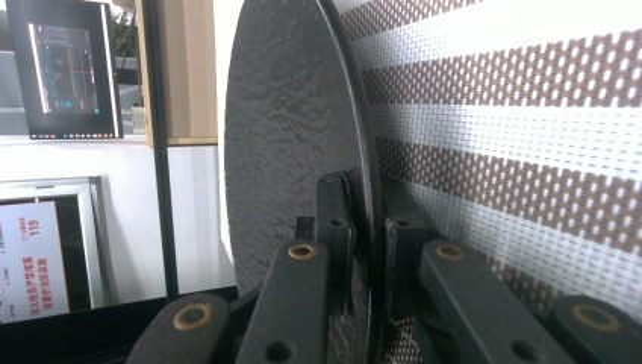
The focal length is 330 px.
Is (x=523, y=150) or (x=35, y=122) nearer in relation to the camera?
(x=523, y=150)

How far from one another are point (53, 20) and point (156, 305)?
1276mm

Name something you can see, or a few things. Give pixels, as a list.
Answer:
- plate (296, 143)

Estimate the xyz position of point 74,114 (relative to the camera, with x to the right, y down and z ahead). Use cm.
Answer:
(-112.3, -30.6, 149.0)

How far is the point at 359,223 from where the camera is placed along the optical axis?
0.281 feet

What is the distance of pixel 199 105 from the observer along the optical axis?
1363 mm

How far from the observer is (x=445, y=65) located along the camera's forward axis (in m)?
0.082

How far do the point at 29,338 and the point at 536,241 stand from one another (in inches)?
59.98

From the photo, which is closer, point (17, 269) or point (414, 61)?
point (414, 61)

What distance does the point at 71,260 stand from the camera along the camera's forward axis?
4.047 ft

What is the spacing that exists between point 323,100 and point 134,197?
54.73 inches

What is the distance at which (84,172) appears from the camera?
3.940ft

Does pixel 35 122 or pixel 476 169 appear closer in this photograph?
pixel 476 169

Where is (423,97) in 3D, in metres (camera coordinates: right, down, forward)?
(0.028, -0.023, 0.090)

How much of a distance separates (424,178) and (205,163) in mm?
1409

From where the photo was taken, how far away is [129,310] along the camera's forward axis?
1.176 m

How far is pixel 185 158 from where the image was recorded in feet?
4.483

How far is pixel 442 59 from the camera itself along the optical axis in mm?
83
